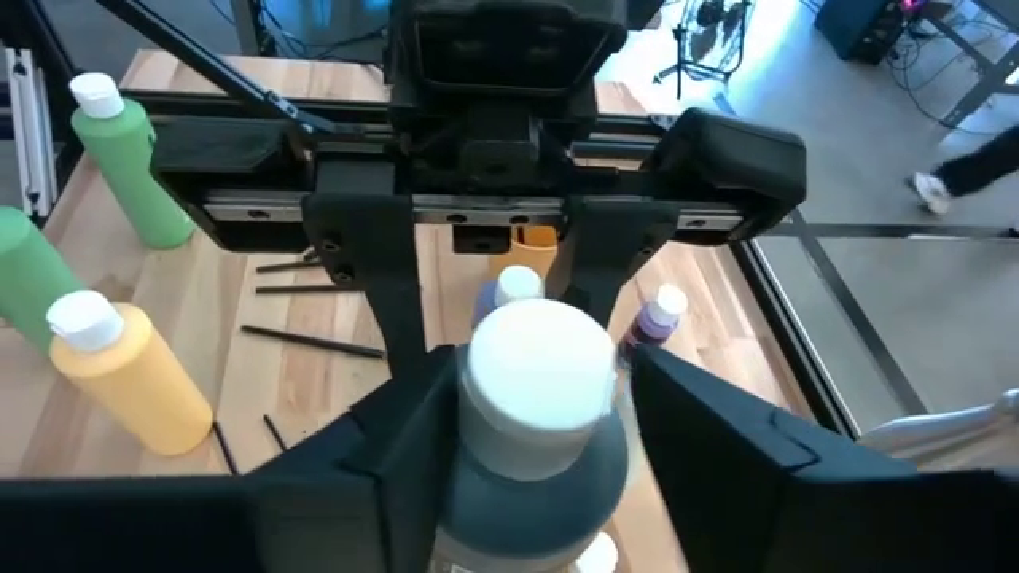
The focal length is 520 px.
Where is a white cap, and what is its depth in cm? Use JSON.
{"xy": [83, 317], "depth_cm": 27.3}
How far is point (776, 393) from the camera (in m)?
0.506
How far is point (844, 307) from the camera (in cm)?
177.3
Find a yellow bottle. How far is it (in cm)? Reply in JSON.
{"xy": [112, 352], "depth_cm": 28.7}
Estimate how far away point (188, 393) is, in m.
0.362
